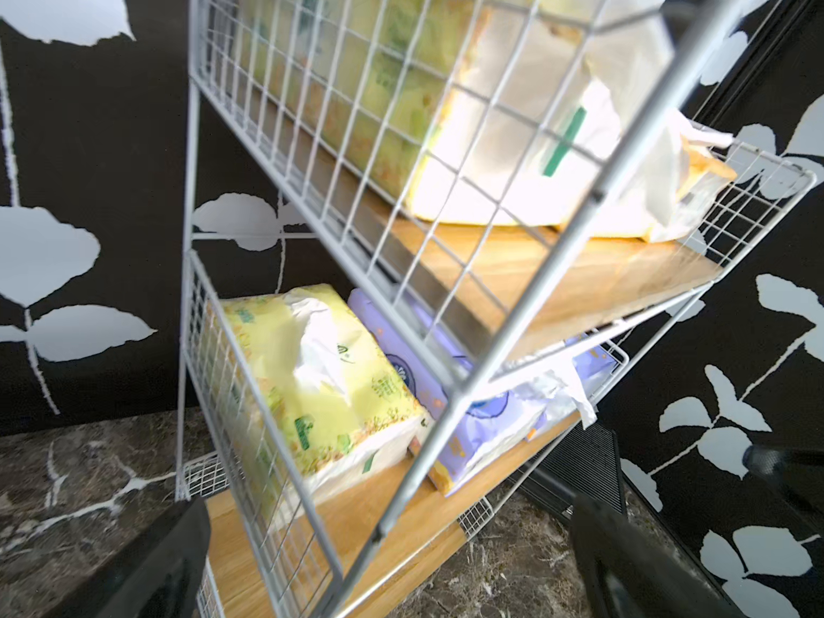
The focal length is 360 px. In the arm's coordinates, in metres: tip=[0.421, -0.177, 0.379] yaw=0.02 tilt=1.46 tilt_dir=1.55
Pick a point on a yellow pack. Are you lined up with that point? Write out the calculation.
Yellow pack: pixel (319, 378)
Where the gripper would land if it went straight down: (396, 516)
Offset right in the picture ≈ -0.025 m
Offset up in the picture ≈ 0.088 m
Picture right, in the arm's axes = (cos(yaw), sin(yaw)) = (cos(0.02), sin(0.02)) = (1.000, 0.020)
Picture up, in the arm's axes = (-sin(yaw), cos(yaw)) = (-0.020, 1.000)
Move = offset right · picture right + offset up · picture up = -0.025 · (1.000, 0.020) + 0.088 · (-0.020, 1.000) = (-0.027, 0.087) m
Goal = tip + move = (0.421, -0.177) + (-0.027, 0.087) = (0.394, -0.090) m
Length of the move = √((-0.027)² + 0.087²) = 0.091 m
Lined up (within 0.02 m)? 0.091 ≥ 0.02, so no
